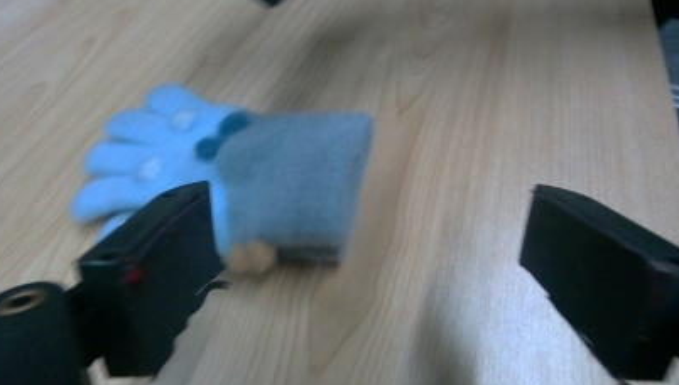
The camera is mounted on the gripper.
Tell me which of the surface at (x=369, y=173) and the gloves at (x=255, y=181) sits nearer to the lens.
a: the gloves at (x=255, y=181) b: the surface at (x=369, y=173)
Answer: a: the gloves at (x=255, y=181)
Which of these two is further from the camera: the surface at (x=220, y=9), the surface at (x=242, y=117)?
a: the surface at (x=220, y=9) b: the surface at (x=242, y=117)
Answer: a: the surface at (x=220, y=9)
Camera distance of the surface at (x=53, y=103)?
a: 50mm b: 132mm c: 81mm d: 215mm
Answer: d: 215mm
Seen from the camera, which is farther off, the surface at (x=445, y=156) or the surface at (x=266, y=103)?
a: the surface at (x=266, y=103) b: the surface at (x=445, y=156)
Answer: a: the surface at (x=266, y=103)
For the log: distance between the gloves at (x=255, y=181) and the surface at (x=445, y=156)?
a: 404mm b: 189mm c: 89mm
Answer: c: 89mm
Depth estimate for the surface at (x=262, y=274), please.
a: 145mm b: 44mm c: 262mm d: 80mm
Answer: a: 145mm
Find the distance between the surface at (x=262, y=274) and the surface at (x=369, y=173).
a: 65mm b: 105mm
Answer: a: 65mm
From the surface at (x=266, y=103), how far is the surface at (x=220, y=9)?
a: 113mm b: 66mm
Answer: a: 113mm
